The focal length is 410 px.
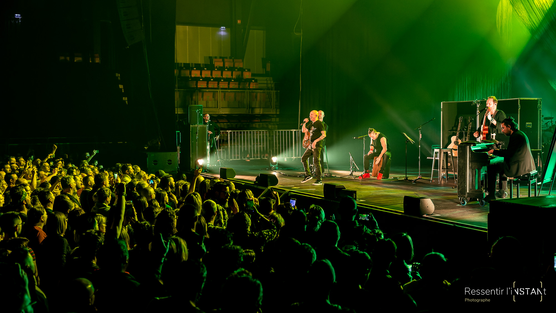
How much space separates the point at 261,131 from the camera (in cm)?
1402

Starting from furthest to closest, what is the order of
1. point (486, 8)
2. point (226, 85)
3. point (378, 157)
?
point (226, 85), point (486, 8), point (378, 157)

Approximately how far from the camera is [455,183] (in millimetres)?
8039

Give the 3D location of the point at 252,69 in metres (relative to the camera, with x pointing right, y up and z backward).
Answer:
(-1.20, 4.12, -19.34)

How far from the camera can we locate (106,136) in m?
14.6

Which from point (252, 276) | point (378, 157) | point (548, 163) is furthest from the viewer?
point (378, 157)

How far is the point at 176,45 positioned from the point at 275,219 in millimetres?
16864

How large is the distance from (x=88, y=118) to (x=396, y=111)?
35.1ft

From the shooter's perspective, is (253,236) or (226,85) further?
(226,85)

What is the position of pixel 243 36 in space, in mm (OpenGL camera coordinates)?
(-1645, 5683, -19344)

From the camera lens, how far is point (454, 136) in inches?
364

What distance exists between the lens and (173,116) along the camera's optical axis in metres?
10.5

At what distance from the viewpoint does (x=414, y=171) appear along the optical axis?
10.8 meters

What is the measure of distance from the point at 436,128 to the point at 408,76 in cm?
189

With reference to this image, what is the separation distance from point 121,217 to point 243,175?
665 cm

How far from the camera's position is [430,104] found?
13.0 m

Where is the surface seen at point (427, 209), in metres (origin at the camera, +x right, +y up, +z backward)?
(1.70, -0.60, -4.63)

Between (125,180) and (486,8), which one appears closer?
(125,180)

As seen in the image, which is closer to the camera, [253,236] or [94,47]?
[253,236]

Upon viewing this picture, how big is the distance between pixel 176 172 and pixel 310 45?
7.49 metres

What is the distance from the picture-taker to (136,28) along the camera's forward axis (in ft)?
34.7

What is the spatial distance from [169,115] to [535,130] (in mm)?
8457

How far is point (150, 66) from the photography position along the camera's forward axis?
10.4 meters
